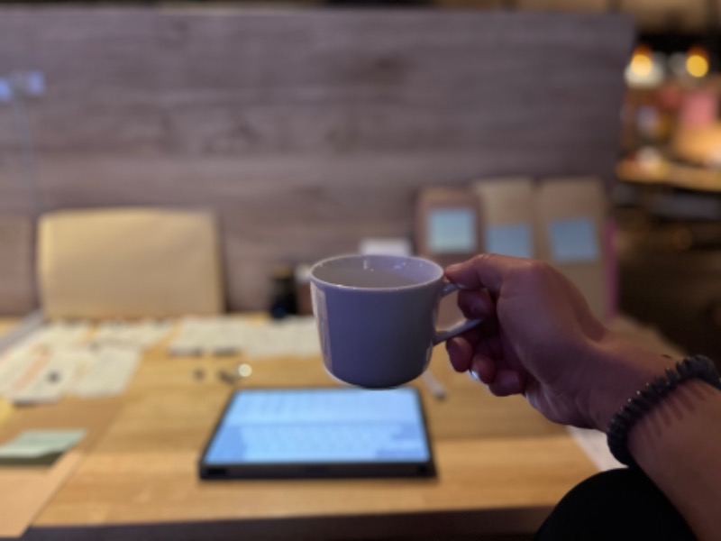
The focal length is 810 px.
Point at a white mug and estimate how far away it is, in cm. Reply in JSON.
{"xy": [378, 316], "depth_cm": 59.1}
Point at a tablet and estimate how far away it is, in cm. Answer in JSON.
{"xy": [320, 434], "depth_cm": 87.5}
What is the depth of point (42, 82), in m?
1.263
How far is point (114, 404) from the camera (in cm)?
99.1
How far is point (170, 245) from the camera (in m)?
1.299
